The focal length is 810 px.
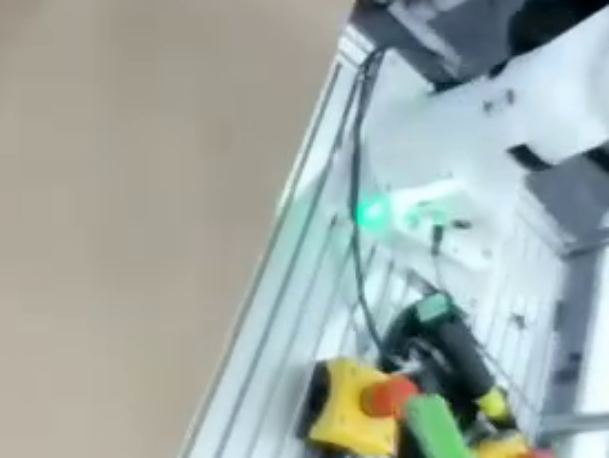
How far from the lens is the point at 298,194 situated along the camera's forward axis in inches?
32.04

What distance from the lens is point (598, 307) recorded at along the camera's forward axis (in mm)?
1065

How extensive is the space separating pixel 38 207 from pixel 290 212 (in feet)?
1.187

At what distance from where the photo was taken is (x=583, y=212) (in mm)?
1152

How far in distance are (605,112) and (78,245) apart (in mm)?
452

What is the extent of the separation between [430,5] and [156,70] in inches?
72.91

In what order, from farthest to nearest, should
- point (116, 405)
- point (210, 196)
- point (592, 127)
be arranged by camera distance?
point (592, 127) > point (210, 196) > point (116, 405)

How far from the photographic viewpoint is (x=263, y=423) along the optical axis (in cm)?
72.4

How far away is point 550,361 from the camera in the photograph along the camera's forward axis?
1.032 m

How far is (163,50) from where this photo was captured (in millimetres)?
560

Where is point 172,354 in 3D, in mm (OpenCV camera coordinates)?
(-84, 81, 512)

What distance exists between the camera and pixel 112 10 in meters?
0.540

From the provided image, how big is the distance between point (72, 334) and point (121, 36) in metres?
0.211

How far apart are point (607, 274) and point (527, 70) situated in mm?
463

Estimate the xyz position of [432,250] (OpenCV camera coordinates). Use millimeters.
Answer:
(140, 23, 876)

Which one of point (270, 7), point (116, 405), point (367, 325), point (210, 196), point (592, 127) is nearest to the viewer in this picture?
point (116, 405)

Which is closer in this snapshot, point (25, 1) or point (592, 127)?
point (25, 1)

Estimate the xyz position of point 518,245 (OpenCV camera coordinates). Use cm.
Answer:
(28.3, 2.3, 103.7)

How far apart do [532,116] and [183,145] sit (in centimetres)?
35.9

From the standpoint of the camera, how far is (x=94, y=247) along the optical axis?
491mm

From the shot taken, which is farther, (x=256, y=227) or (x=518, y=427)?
(x=518, y=427)

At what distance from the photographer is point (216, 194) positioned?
0.563 metres

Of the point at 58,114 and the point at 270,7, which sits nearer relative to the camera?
the point at 58,114
